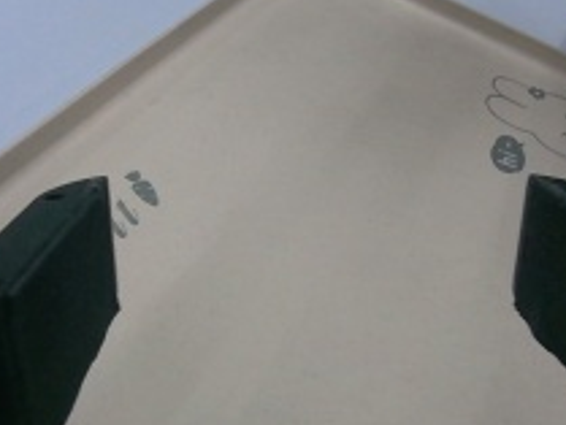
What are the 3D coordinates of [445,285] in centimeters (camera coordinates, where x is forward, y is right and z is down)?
(25.0, 6.8, 3.0)

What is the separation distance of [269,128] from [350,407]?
136mm

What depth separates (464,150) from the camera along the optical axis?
1.021 feet

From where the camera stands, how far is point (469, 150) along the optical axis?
0.312m

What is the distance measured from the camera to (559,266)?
0.090 meters

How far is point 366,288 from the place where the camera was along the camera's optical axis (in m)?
0.240

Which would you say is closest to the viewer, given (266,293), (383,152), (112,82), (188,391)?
(188,391)

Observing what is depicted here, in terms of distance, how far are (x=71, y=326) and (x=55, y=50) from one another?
0.827ft

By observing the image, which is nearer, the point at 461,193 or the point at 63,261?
the point at 63,261

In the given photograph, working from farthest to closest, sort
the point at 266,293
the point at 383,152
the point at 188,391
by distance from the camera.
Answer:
the point at 383,152 → the point at 266,293 → the point at 188,391

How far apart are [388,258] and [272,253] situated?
5.1cm

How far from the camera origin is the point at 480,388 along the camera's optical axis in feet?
0.733

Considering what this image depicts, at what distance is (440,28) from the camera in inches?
15.19

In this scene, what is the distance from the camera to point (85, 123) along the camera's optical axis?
0.257 metres

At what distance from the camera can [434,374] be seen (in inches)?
8.76

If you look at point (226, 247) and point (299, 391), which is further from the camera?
point (226, 247)

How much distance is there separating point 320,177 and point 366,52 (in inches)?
4.49

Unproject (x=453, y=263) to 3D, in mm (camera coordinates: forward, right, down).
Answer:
(259, 74, 22)

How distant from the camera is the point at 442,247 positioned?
0.864ft

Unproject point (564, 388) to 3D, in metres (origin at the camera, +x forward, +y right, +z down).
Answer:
(0.232, 0.108, 0.067)

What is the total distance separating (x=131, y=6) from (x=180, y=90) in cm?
8.5

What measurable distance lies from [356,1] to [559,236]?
32.7cm
